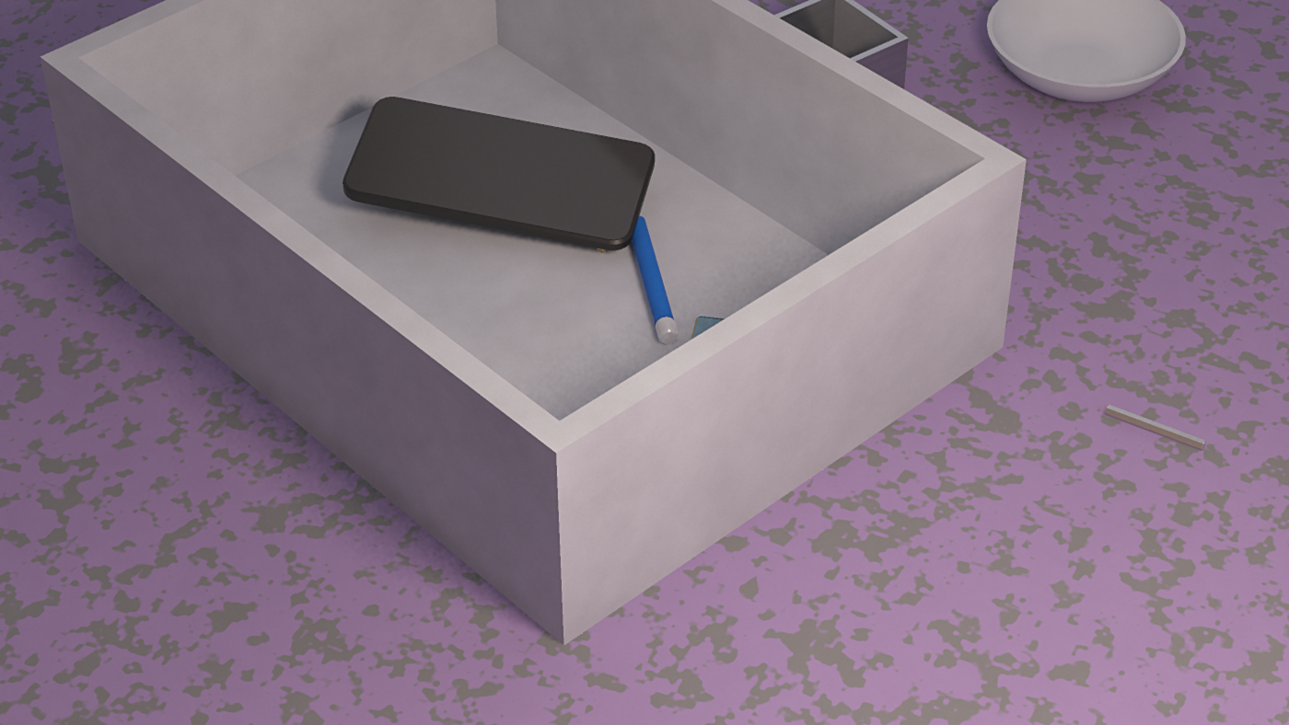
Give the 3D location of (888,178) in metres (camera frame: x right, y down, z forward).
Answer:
(0.124, -0.094, 1.222)

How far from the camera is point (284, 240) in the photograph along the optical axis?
1.115 meters

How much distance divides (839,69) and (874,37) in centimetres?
18.7

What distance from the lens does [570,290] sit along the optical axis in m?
1.270

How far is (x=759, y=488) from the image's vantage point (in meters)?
1.138

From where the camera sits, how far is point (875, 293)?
1.123 meters

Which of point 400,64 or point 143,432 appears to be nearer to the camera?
point 143,432

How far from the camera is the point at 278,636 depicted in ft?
3.584

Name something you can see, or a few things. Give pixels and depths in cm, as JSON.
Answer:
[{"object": "phone", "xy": [500, 173], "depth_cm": 130.6}, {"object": "pen", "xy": [654, 284], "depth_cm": 125.7}]

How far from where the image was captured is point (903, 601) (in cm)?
110.7

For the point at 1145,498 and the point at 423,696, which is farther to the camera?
the point at 1145,498

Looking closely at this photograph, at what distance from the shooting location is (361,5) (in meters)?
1.349

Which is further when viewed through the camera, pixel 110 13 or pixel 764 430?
pixel 110 13

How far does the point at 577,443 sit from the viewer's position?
1.015 meters

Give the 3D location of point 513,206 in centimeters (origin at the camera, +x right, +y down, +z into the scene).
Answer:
(-7.0, -8.4, 129.1)

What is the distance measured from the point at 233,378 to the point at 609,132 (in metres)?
0.279

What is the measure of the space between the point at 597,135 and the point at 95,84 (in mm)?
276

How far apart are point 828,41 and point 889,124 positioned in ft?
0.784
